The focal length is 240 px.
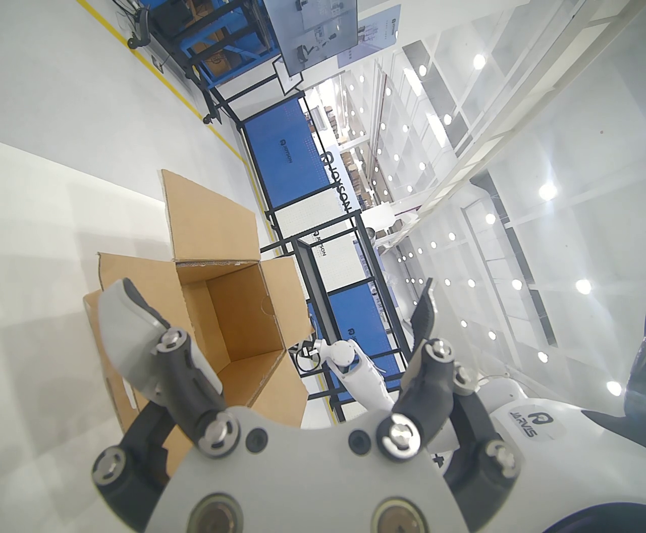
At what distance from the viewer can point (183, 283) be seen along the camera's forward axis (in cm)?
52.9

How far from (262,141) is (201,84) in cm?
109.9

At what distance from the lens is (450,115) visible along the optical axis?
166.89 inches

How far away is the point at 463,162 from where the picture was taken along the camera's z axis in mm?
4100

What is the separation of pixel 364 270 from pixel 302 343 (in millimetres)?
2647

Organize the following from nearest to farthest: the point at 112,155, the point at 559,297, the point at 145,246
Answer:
the point at 145,246 < the point at 112,155 < the point at 559,297

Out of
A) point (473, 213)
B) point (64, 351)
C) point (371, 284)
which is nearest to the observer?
point (64, 351)

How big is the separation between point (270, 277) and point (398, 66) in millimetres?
5416

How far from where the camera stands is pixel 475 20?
123.56 inches

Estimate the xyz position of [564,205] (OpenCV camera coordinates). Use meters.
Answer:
(3.940, -1.012, 3.444)

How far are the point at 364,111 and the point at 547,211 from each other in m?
3.972

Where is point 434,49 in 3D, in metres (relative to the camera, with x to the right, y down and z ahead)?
(2.110, -3.716, 3.792)

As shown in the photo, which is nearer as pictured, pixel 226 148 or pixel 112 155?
pixel 112 155

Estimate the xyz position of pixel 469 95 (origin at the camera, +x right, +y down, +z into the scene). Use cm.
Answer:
(274.2, -298.5, 389.4)

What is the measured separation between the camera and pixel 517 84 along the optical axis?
3174 mm

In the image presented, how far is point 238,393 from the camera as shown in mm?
408

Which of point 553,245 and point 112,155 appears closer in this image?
point 112,155

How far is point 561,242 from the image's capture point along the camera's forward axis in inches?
142.07

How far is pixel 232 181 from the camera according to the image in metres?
2.702

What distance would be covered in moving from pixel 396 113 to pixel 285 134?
3009 mm

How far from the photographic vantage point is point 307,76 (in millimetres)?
3090

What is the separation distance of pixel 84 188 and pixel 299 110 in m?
3.645
